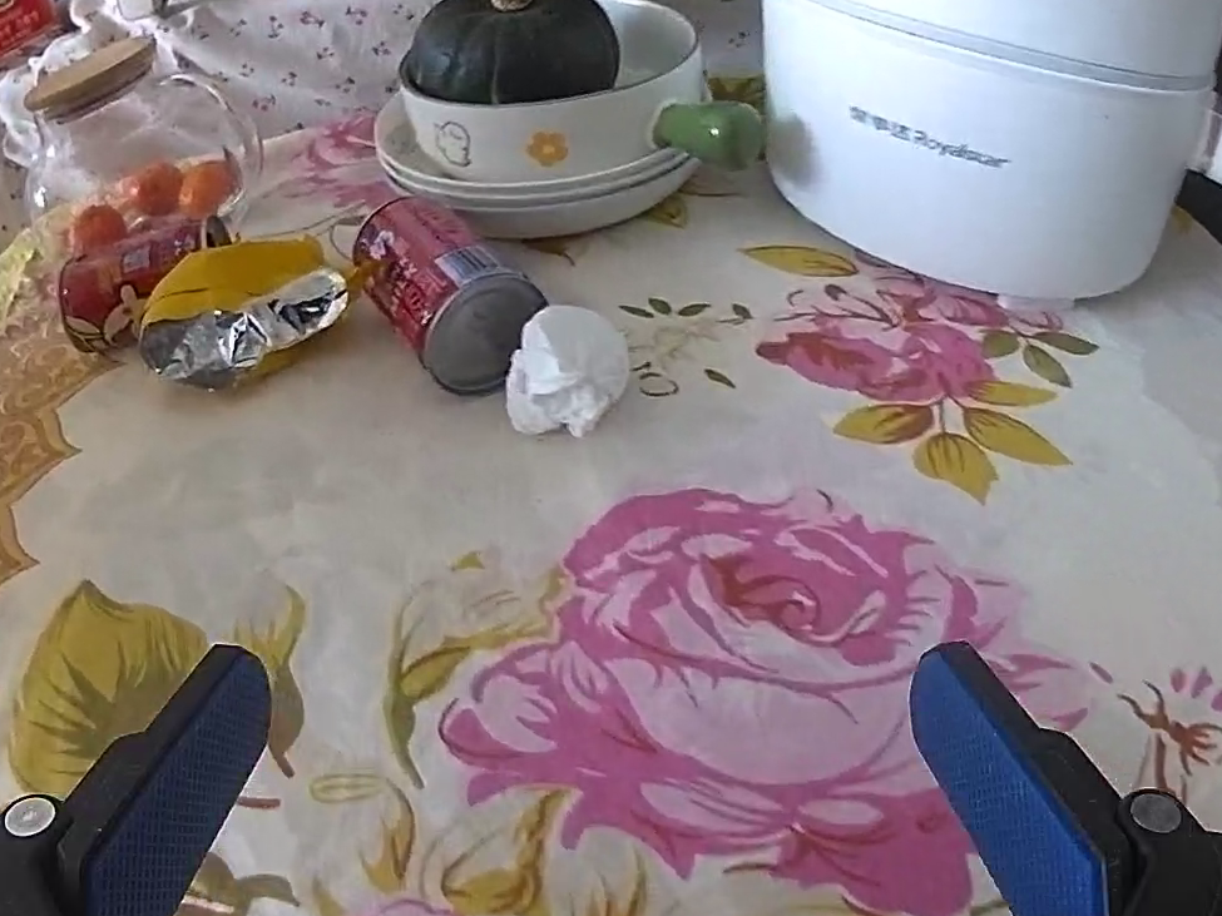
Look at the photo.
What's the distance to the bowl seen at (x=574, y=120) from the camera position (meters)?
0.307 meters

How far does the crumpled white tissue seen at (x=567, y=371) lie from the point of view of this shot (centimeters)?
24.2 centimeters

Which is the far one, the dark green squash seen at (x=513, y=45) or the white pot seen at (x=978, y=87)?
The dark green squash

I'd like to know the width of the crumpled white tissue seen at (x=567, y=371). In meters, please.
0.041 meters

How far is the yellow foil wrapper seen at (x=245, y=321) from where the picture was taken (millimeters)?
287 millimeters

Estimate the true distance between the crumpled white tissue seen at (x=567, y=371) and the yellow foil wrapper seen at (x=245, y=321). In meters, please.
0.142 meters

